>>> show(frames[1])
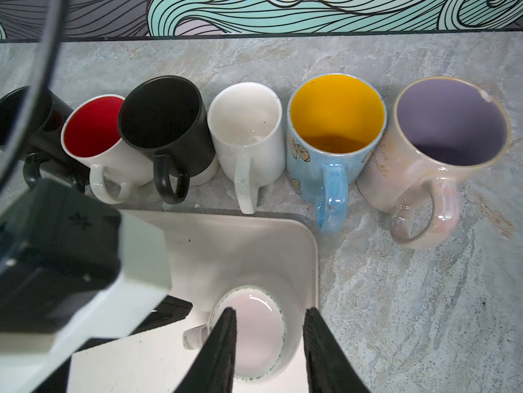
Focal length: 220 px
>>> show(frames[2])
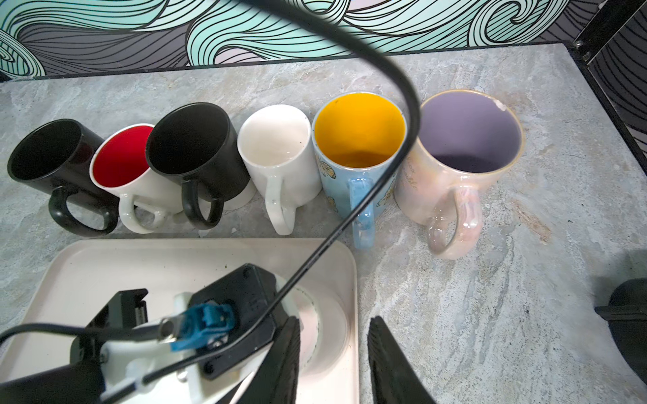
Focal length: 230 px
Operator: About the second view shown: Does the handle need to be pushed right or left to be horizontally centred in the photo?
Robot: Right.
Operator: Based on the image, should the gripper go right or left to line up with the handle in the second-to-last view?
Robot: Right.
